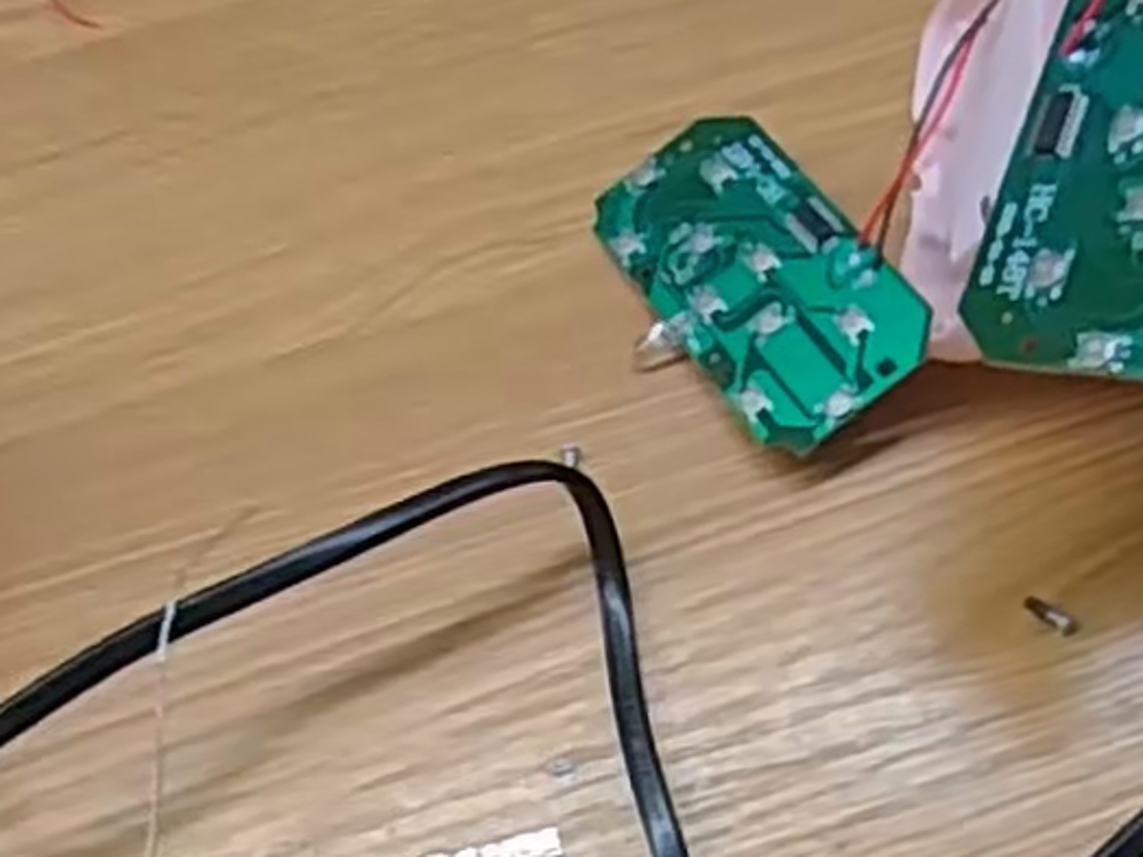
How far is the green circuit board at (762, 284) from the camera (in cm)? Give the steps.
Opposite edges: (651, 154), (873, 406)
True size ≈ 6.1 cm
Size in the image = √((873 - 651)² + (406 - 154)²) = 336 px
Focal length ≈ 1500 px
Distance from the camera = focal length · true size / size in the image = 1500 · 6.1 / 336 = 27.2 cm
